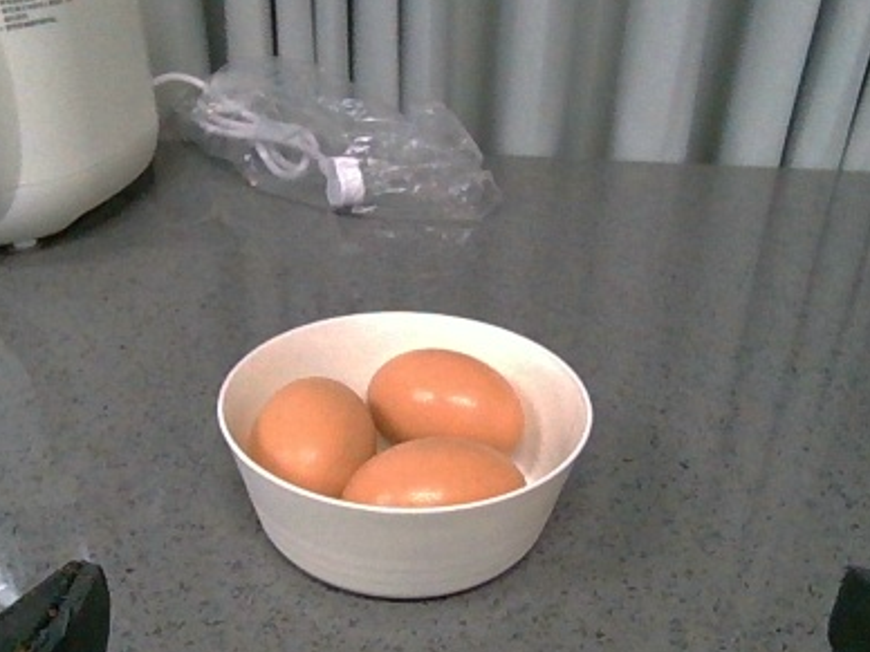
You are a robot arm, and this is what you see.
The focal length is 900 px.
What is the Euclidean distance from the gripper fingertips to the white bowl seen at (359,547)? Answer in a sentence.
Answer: The white bowl seen at (359,547) sits 15.5 cm from the gripper's fingertips.
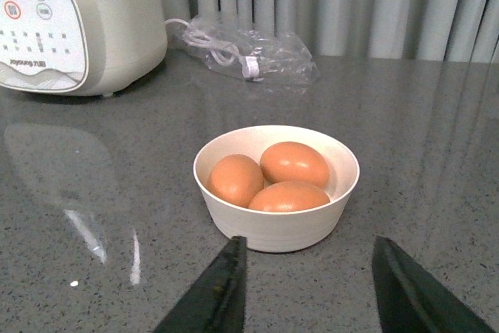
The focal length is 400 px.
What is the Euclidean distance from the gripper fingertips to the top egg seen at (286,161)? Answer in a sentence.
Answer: The top egg seen at (286,161) sits 20.7 cm from the gripper's fingertips.
